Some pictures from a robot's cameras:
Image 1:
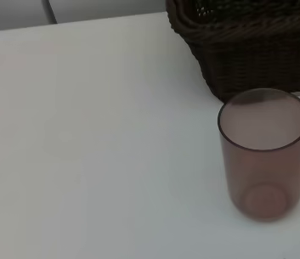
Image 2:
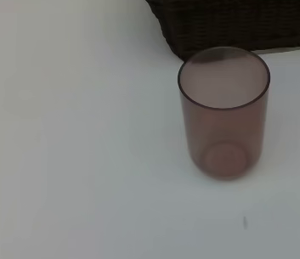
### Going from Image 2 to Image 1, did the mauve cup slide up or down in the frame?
Down.

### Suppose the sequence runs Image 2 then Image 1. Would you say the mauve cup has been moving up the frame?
No.

